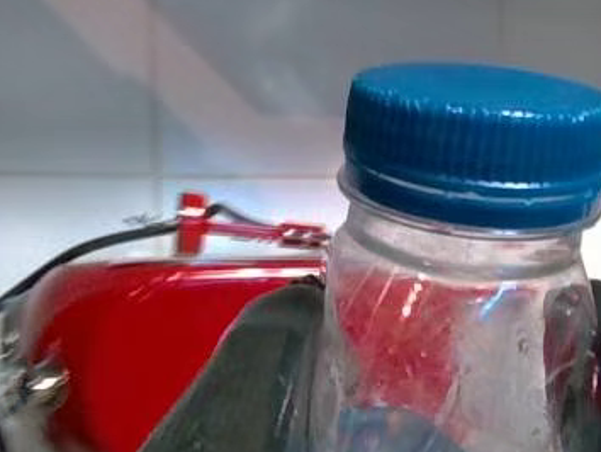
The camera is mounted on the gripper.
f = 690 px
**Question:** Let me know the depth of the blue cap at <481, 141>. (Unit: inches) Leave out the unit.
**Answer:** 2.5

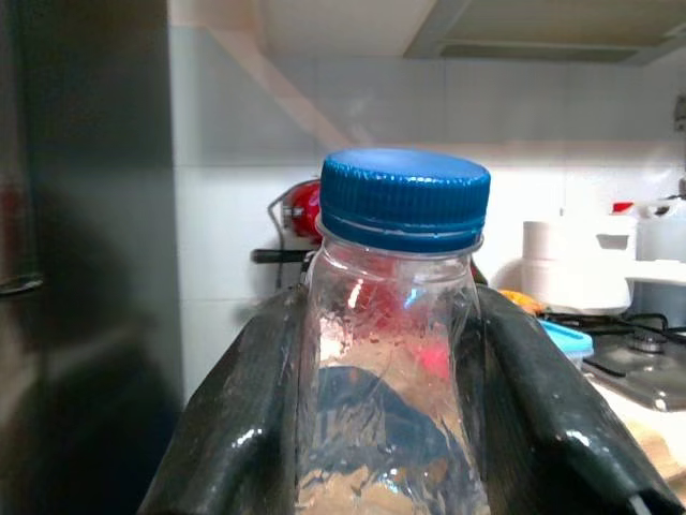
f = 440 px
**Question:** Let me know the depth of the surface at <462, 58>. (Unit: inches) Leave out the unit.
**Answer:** 36.3

